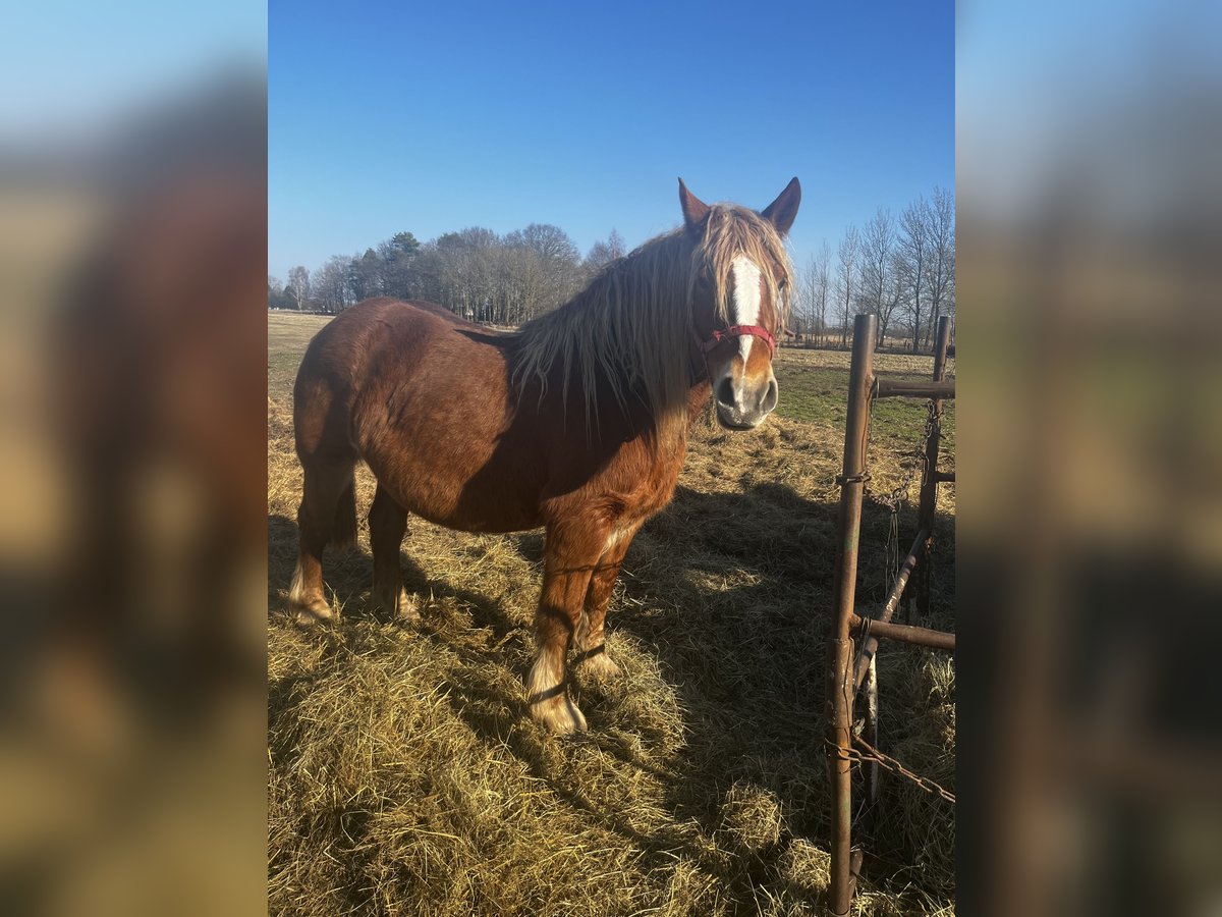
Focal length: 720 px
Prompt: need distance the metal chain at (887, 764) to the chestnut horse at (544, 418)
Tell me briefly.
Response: Just about 1.3 metres.

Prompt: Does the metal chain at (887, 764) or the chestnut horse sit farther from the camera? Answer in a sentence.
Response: The chestnut horse, it's more distant.

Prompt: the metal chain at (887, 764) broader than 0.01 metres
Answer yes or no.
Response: yes

